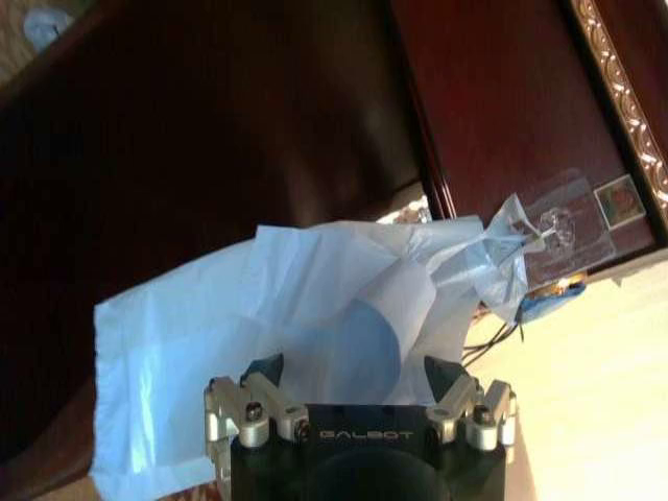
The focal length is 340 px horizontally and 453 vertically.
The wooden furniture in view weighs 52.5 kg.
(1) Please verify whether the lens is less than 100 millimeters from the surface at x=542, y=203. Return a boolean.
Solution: False
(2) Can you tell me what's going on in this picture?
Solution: A robot gripper is in front of a pale plastic bag that hangs from a clear hook on dark reddish-brown wooden furniture.
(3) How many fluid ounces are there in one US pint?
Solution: There are 16 US fluid ounces in one US pint.
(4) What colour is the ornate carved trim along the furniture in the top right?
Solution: Gold
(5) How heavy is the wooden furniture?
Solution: The wooden furniture weighs 52.5 kg.
